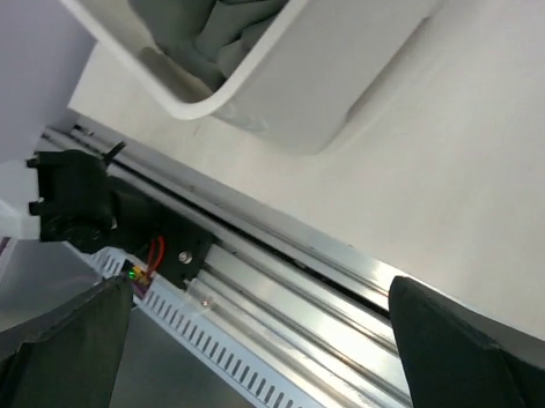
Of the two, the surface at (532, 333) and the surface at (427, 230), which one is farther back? The surface at (427, 230).
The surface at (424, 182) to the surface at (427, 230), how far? 1.7 inches.
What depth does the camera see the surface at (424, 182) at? 15.1 inches.
